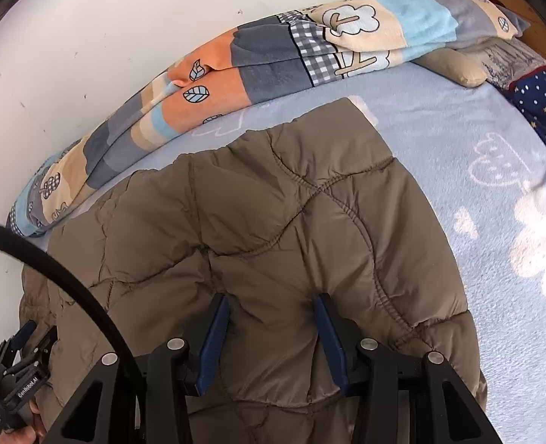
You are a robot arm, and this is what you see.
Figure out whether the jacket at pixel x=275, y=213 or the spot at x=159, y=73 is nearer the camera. Pretty sure it's the jacket at pixel x=275, y=213.
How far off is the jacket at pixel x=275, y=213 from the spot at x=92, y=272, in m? Roughly 0.158 m.
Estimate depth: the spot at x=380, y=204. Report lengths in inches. I'd say 4.5 in.
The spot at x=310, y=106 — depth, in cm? 35.4 cm.
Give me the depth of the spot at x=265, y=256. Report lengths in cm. Roughly 12.5 cm from the viewpoint.
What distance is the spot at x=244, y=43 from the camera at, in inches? It's about 13.3 in away.
